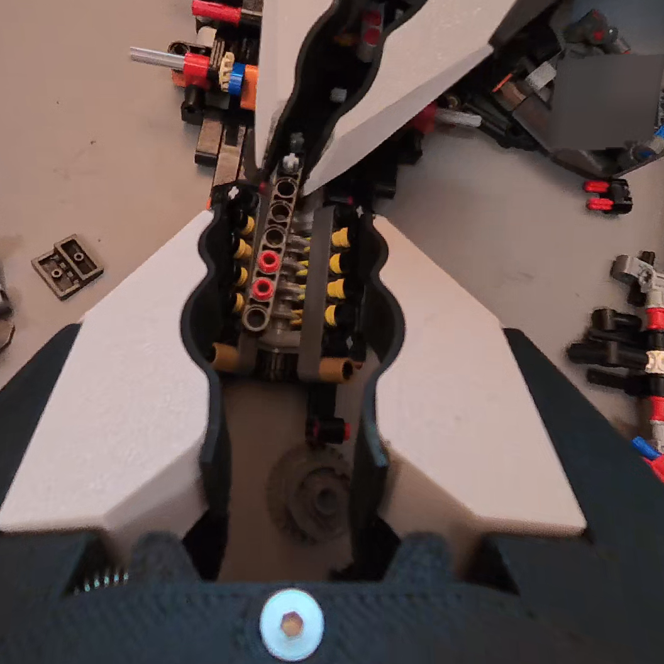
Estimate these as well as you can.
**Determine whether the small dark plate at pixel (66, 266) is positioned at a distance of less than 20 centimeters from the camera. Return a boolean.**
True

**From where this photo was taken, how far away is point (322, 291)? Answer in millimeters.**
It's 147 millimeters away.

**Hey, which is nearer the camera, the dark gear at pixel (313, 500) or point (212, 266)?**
point (212, 266)

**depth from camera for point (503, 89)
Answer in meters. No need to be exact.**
It's roughly 0.21 meters from the lens.

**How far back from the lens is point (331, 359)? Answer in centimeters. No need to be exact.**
Roughly 15 centimeters.

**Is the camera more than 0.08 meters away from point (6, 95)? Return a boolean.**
True

